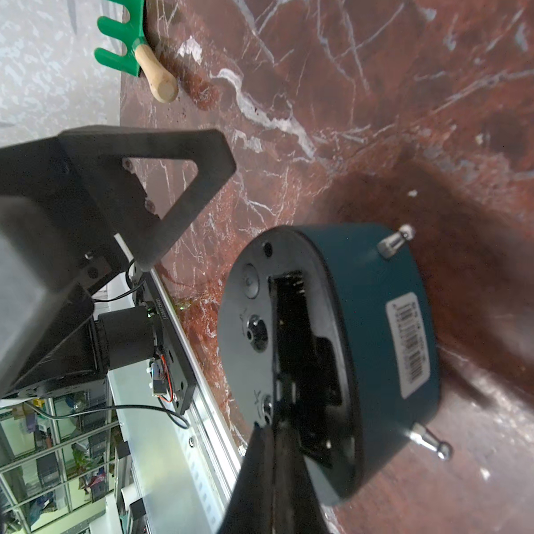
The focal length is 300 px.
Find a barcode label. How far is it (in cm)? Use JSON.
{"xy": [401, 308], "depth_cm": 9.7}
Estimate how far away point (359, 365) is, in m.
0.084
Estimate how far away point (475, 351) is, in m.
0.104
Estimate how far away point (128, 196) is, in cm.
14.4
